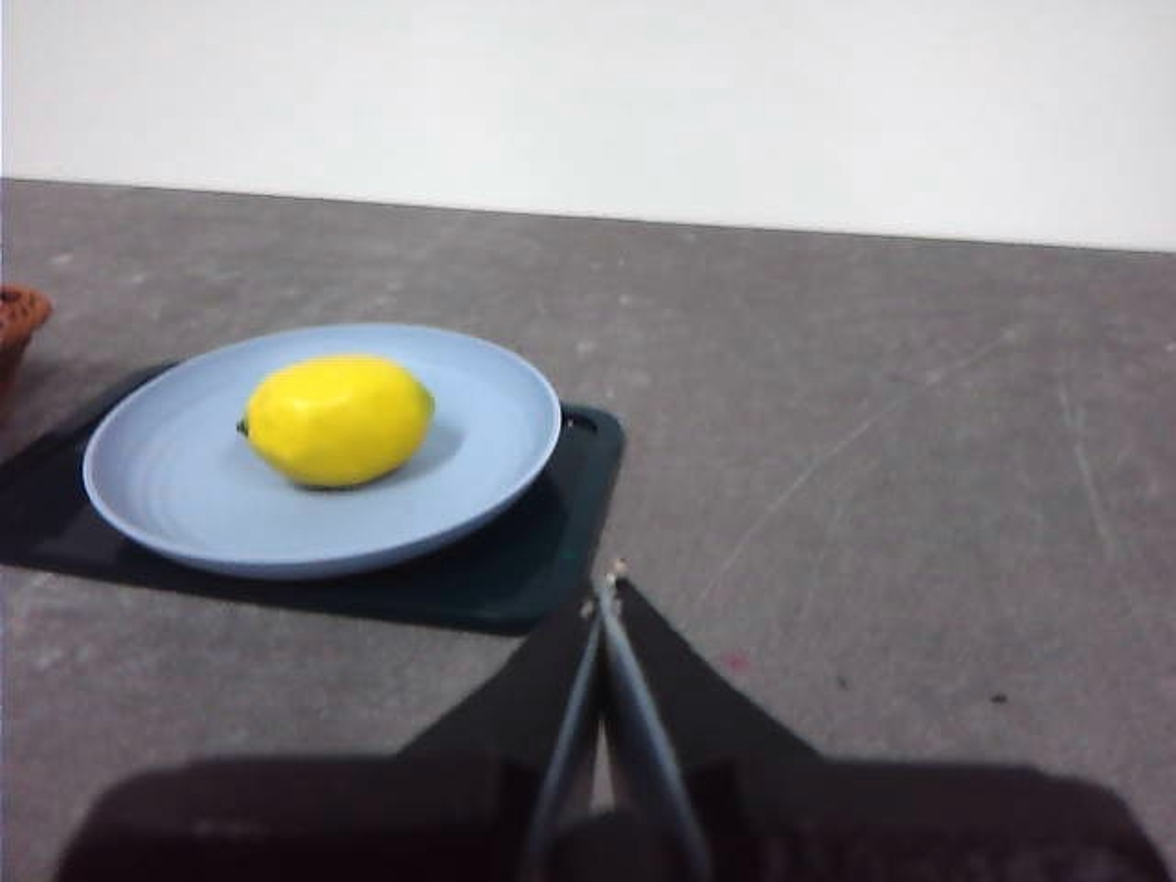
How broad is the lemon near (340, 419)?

75mm.

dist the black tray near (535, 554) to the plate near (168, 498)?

158mm.

